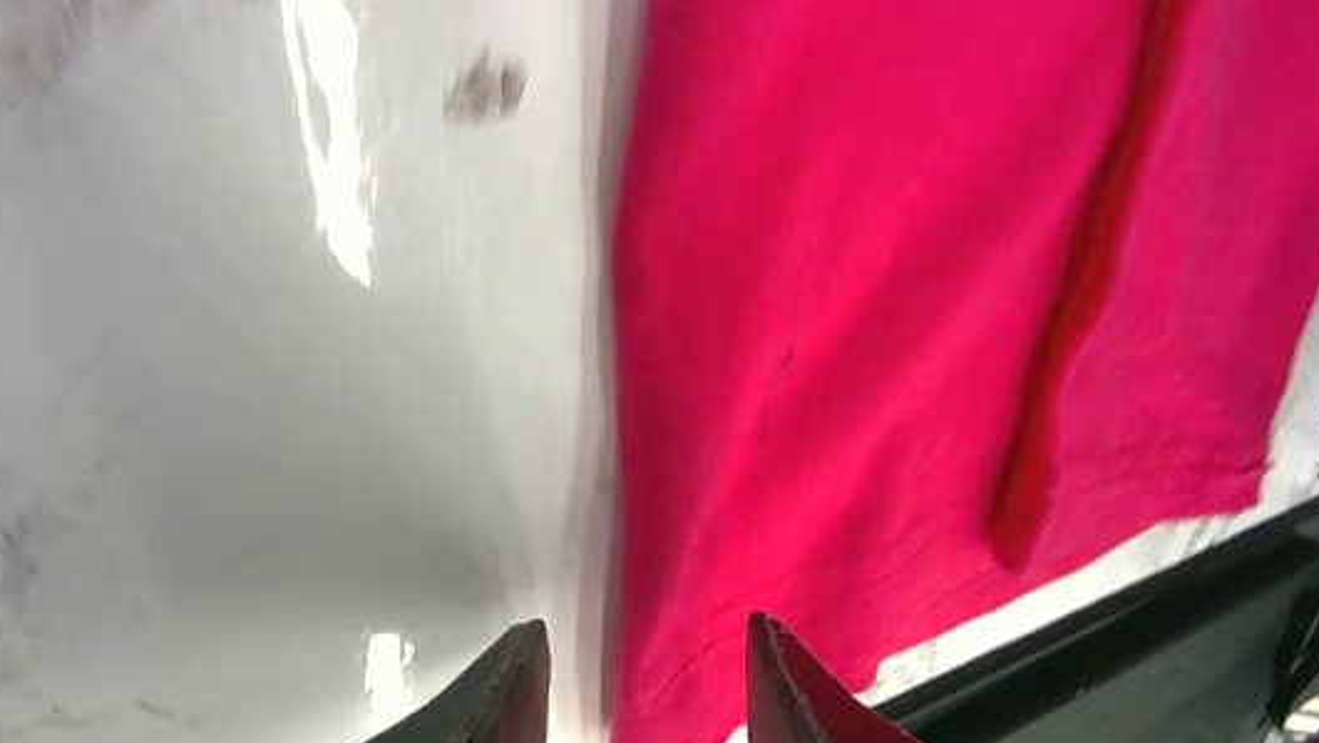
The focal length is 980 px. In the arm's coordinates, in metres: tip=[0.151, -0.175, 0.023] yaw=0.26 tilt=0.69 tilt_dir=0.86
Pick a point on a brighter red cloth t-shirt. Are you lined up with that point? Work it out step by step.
Brighter red cloth t-shirt: at (982, 190)
Going straight down, the gripper lands at: (581, 585)
Gap right in the picture: about 0.080 m
Gap up in the picture: about 0.055 m
Picture right, in the arm's axes = (cos(yaw), sin(yaw)) = (cos(0.26), sin(0.26)) = (0.966, 0.257)
Picture up, in the arm's axes = (-sin(yaw), cos(yaw)) = (-0.257, 0.966)
Move = gap right * picture right + gap up * picture up = 0.080 * (0.966, 0.257) + 0.055 * (-0.257, 0.966) = (0.063, 0.074) m
Goal = tip + move = (0.151, -0.175) + (0.063, 0.074) = (0.214, -0.101) m
Length of the move = sqrt(0.063^2 + 0.074^2) = 0.097 m
Lined up (within 0.02 m)? 0.097 >= 0.02, so no
